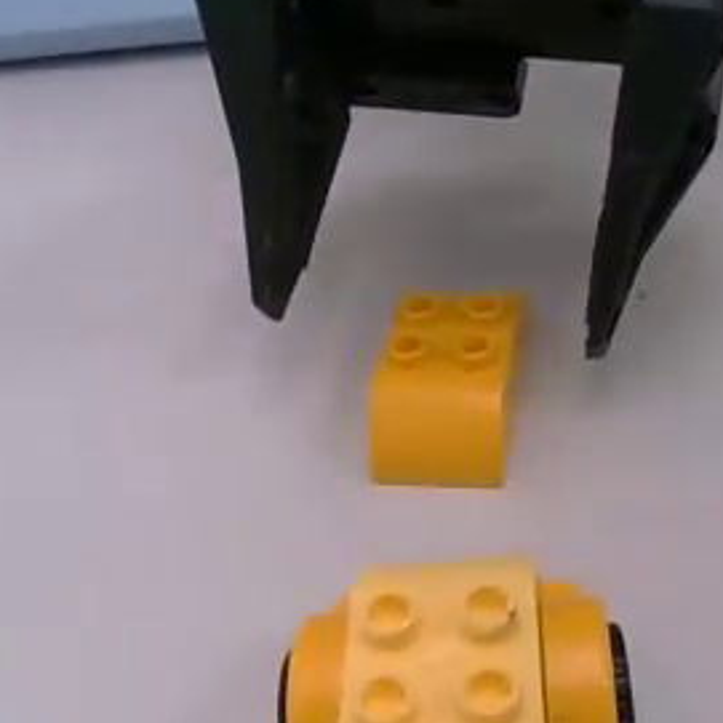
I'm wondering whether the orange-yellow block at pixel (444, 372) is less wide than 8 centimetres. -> Yes.
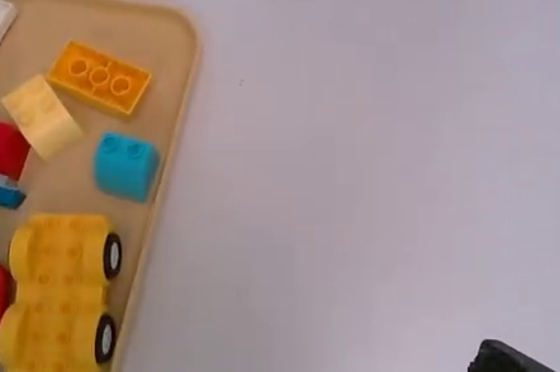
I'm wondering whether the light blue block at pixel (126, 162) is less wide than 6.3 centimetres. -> Yes.
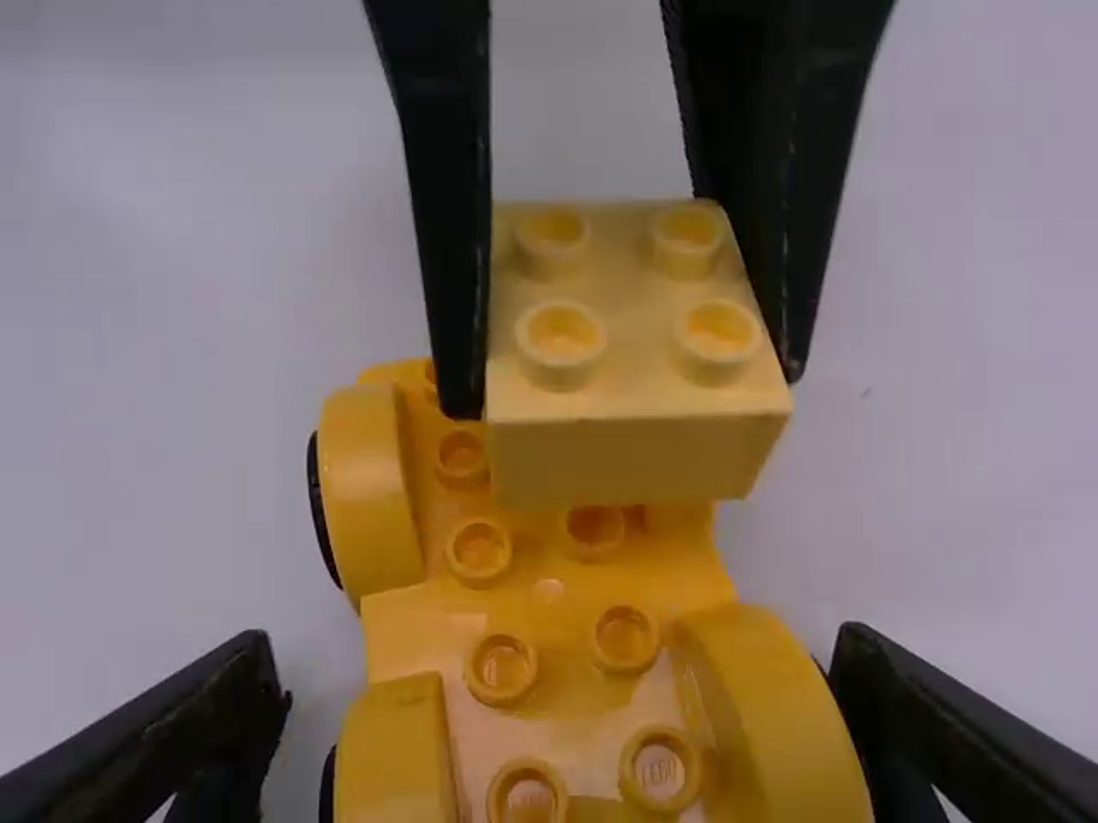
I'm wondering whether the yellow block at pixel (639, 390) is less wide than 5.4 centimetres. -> Yes.
